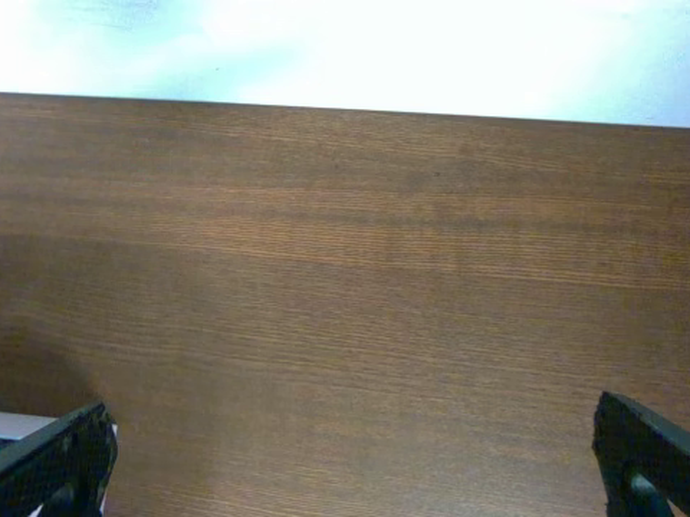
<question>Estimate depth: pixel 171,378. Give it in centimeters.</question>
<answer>39.5 centimeters</answer>
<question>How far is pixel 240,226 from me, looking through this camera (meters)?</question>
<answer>0.424 meters</answer>
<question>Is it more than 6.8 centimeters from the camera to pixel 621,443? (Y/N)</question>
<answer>Y</answer>
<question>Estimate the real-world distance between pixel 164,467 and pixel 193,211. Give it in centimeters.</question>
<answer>22.2 centimeters</answer>
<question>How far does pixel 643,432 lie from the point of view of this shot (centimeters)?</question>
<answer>8.0 centimeters</answer>
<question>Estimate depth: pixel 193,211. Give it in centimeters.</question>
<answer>43.1 centimeters</answer>
